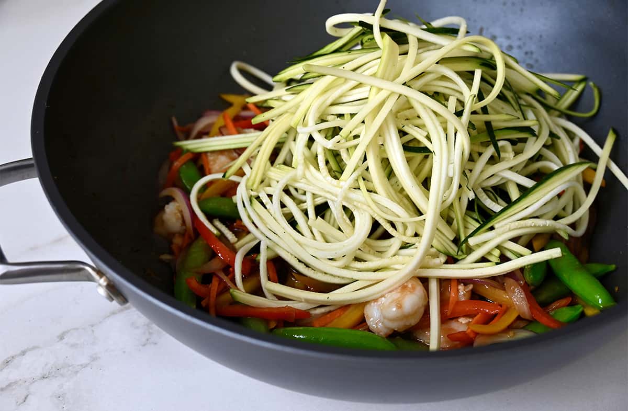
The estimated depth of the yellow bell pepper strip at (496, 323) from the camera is 19 inches.
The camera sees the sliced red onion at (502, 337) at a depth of 19 inches.
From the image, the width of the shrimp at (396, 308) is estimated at 1 inch.
